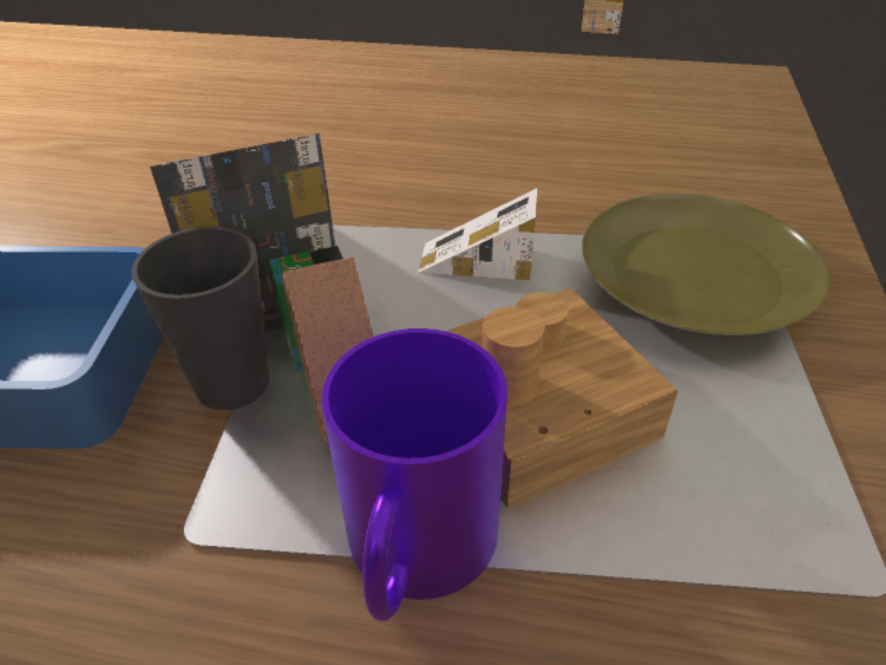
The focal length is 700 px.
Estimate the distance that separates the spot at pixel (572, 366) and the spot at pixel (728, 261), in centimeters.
22.4 centimeters

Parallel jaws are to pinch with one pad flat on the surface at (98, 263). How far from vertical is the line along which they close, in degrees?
90 deg

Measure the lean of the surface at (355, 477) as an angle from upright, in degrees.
0 deg

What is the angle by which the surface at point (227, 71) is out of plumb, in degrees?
90 deg

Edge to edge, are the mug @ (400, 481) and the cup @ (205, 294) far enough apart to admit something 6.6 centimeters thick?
yes

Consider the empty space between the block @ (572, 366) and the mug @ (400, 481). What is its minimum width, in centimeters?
0.7 centimeters

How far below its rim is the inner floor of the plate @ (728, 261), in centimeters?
1.7 centimeters

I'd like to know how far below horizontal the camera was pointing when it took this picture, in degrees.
42 deg

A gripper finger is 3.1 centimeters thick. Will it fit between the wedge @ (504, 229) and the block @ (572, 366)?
yes

